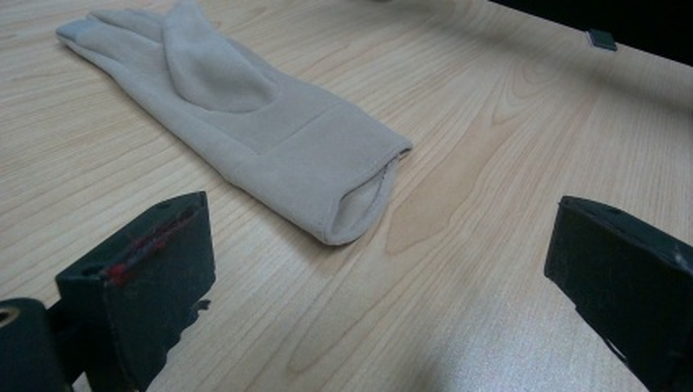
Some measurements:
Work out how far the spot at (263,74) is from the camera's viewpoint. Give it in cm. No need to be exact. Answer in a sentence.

The spot at (263,74) appears at a camera distance of 23 cm.

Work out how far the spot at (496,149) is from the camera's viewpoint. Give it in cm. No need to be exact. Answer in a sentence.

The spot at (496,149) appears at a camera distance of 20 cm.

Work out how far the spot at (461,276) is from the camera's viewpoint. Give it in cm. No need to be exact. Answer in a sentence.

The spot at (461,276) appears at a camera distance of 14 cm.

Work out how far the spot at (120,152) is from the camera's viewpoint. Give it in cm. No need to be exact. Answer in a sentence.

The spot at (120,152) appears at a camera distance of 17 cm.

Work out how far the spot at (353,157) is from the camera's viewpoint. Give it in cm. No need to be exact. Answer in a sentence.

The spot at (353,157) appears at a camera distance of 18 cm.

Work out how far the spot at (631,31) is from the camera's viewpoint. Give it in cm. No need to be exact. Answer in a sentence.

The spot at (631,31) appears at a camera distance of 36 cm.

